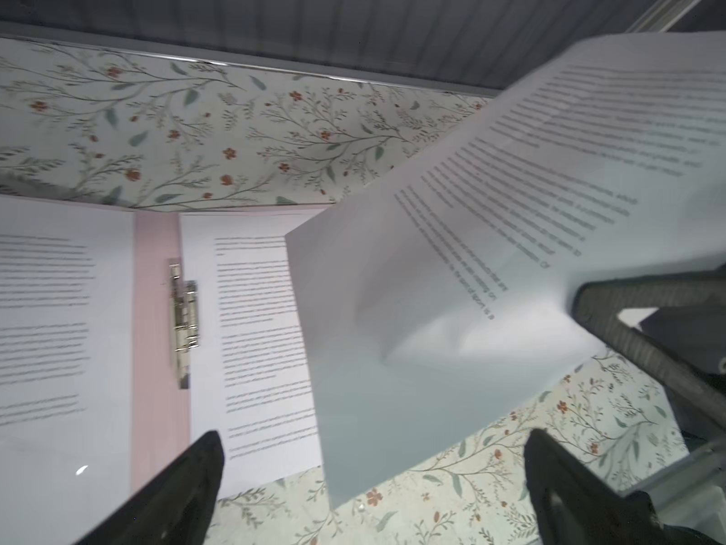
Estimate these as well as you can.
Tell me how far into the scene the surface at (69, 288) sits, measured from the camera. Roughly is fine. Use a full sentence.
The distance from the camera to the surface at (69, 288) is 32 centimeters.
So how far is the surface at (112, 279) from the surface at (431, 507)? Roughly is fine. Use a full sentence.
A straight line from the surface at (112, 279) to the surface at (431, 507) would be 45 centimeters long.
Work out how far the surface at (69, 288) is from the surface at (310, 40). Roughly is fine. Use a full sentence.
In the real scene, the surface at (69, 288) and the surface at (310, 40) are separated by 47 centimeters, point to point.
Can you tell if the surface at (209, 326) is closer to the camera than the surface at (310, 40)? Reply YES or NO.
YES
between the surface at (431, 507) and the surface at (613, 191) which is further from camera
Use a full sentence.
Measured from the camera, the farther of the surface at (431, 507) and the surface at (613, 191) is the surface at (431, 507).
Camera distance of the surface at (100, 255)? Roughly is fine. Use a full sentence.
The camera sees the surface at (100, 255) at a depth of 34 centimeters.
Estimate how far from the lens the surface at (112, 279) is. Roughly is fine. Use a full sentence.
The camera is separated from the surface at (112, 279) by 34 centimeters.
